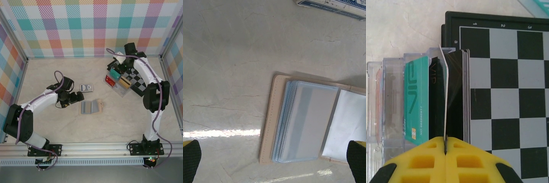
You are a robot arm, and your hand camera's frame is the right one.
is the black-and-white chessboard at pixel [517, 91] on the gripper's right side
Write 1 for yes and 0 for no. 1
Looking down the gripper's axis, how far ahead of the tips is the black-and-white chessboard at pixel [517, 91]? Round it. 12 centimeters
